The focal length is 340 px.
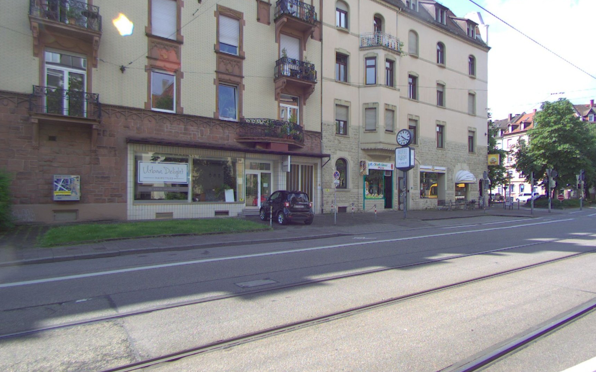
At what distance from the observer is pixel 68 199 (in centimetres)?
1422

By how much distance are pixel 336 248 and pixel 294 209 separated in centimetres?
646

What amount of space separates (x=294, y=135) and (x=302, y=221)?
6101mm

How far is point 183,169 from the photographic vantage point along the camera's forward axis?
17.1 metres

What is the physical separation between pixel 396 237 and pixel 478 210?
725 inches

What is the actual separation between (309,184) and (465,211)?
11991 millimetres

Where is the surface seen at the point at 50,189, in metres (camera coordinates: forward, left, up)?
(13.69, 10.12, -0.14)

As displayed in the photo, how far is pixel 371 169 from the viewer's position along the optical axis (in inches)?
1104

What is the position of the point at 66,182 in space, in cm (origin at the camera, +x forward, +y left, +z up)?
(1389, 959, 15)

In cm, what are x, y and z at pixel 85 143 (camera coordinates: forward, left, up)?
(1461, 924, 178)

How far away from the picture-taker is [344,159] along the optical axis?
23.8 meters

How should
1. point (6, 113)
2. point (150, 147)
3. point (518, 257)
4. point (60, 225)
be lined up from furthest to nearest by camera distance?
1. point (150, 147)
2. point (6, 113)
3. point (60, 225)
4. point (518, 257)

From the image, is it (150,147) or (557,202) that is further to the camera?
(557,202)

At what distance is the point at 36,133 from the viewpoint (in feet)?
44.5

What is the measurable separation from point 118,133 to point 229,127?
555 cm

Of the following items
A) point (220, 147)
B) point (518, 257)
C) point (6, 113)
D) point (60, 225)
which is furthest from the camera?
point (220, 147)

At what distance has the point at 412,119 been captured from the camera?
28.3m

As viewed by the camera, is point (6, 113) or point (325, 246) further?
point (6, 113)

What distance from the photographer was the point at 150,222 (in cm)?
1283

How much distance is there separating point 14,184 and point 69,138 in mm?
2675

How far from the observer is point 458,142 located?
3196 cm

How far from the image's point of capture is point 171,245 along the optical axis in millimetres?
9707
